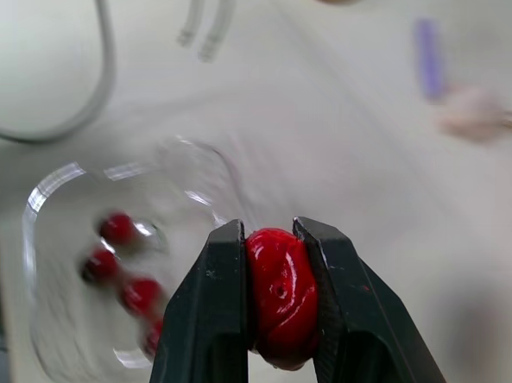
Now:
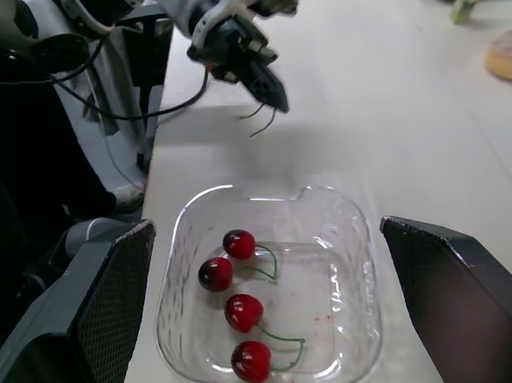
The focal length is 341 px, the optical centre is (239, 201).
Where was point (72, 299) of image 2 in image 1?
on the gripper
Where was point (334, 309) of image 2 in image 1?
hidden
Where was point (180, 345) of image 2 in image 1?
[83, 352]
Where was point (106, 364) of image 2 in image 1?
on the gripper
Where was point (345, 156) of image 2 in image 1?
[202, 105]
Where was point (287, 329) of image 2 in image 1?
hidden
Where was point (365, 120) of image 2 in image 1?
[212, 64]
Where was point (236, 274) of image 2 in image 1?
[122, 258]
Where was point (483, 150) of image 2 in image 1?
[322, 69]
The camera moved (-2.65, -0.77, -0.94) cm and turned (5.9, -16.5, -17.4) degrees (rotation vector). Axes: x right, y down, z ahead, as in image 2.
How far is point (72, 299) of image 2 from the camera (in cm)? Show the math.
In image 1: it moves with the camera, so can't triangulate
Depth by eye ≈ 6.0 cm
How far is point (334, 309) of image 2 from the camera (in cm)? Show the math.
In image 1: hidden, so can't triangulate
Depth by eye ≈ 28.5 cm
